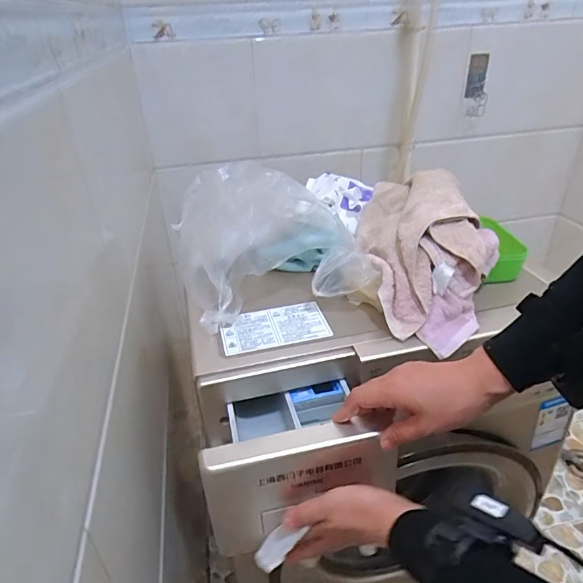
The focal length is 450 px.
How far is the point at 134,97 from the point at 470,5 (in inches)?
34.46

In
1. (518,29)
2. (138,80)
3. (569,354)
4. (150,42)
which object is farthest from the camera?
(518,29)

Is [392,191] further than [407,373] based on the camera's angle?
Yes

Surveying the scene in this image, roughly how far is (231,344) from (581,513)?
1.224 m

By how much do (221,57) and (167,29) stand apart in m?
0.135

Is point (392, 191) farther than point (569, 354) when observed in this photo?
Yes

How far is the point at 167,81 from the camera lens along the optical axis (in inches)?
40.40

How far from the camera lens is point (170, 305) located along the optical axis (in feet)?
4.682

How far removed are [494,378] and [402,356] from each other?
7.39 inches

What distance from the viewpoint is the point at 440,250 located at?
620 millimetres

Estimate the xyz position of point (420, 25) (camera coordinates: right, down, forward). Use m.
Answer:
(0.329, -0.678, 1.144)

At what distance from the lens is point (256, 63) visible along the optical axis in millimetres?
1122

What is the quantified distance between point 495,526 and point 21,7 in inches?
23.09

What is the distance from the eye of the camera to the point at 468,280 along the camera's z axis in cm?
62.6

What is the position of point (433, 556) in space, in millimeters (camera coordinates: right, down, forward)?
(110, 206, 348)

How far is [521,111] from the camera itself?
134.7 centimetres

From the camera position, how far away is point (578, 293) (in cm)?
39.7

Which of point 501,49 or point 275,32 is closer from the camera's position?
point 275,32

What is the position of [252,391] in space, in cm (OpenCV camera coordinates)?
(-5.0, 12.8, 57.2)

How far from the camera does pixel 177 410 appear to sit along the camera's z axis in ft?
5.347

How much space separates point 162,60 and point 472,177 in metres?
0.972

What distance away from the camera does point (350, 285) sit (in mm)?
635

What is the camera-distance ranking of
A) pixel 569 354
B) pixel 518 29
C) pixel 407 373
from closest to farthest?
pixel 569 354 → pixel 407 373 → pixel 518 29
